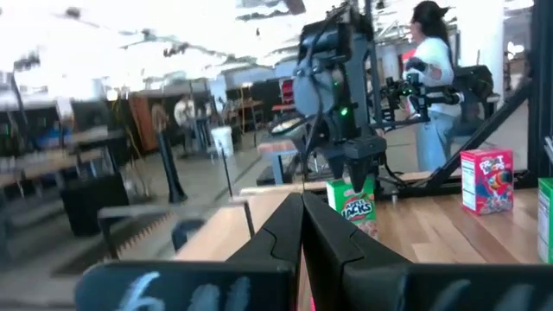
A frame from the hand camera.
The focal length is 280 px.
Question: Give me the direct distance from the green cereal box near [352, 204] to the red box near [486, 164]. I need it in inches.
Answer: 10.8in

